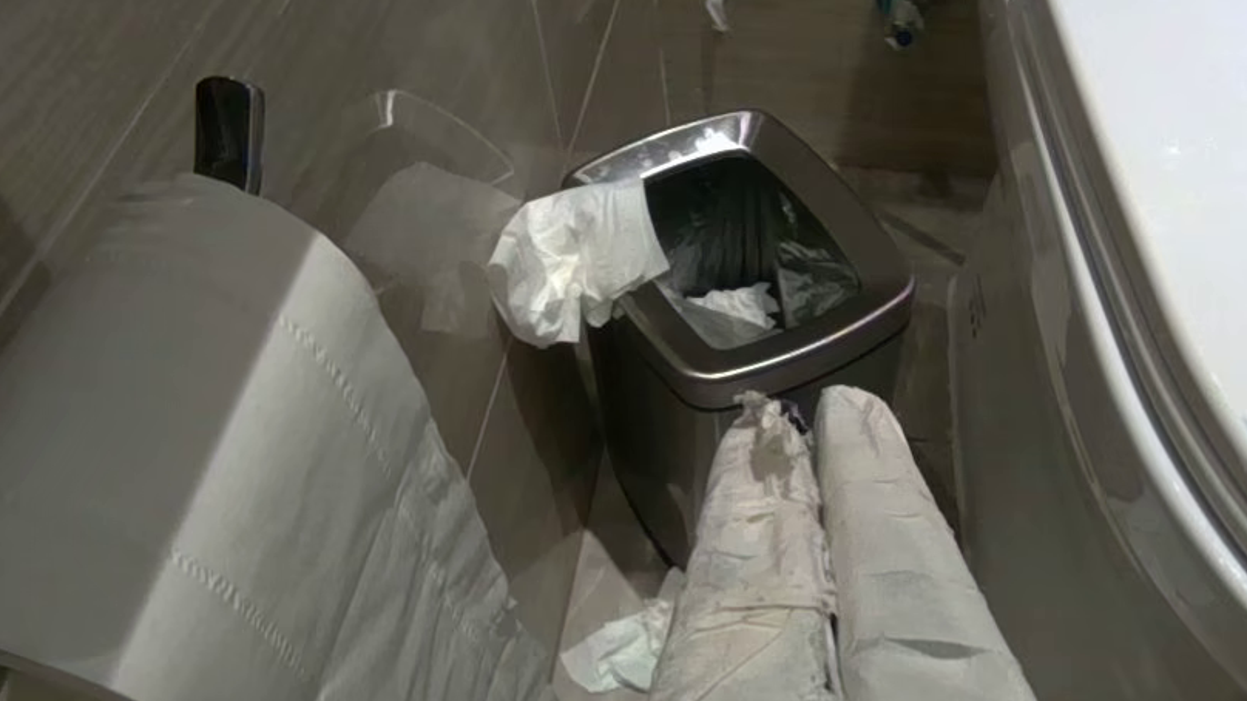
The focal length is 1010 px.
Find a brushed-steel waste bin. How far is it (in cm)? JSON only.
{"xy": [777, 241], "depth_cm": 73.0}
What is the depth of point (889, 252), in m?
0.638
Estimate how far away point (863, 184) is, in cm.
110.6
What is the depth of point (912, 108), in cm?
104.4
